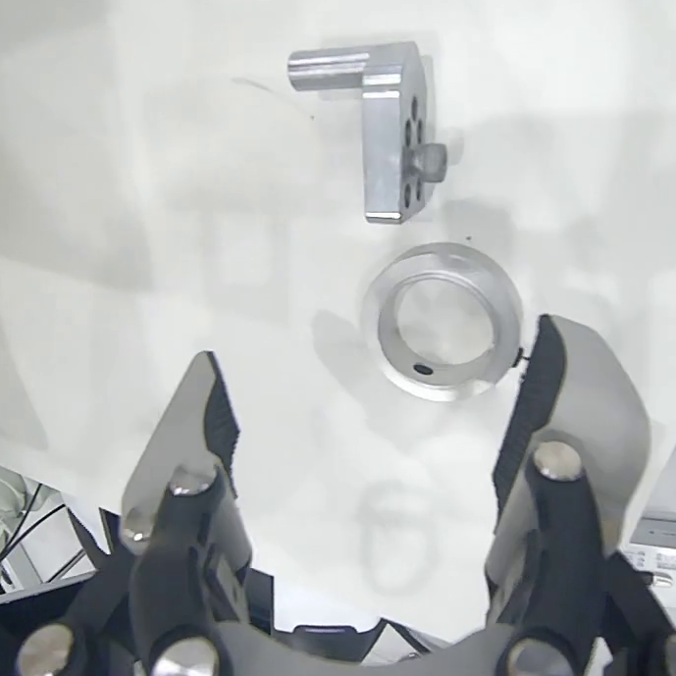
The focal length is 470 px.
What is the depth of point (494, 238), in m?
0.14
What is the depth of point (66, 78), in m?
0.16
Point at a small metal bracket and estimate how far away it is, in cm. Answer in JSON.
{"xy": [403, 161], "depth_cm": 11.6}
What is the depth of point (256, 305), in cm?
17.6
